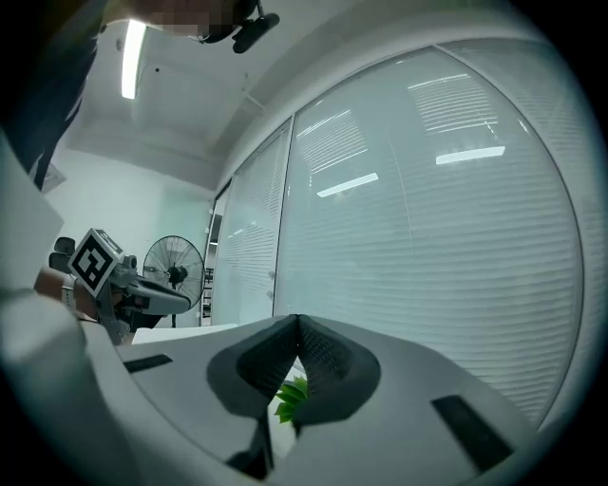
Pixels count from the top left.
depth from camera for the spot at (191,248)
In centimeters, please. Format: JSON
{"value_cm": 116.7}
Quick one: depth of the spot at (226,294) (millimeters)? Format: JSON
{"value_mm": 1027}
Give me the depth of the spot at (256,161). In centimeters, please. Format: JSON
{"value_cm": 119.3}
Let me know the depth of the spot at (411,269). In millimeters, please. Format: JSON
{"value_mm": 302}
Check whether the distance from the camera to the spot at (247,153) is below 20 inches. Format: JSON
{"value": false}
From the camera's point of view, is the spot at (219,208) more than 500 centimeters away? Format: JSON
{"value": false}
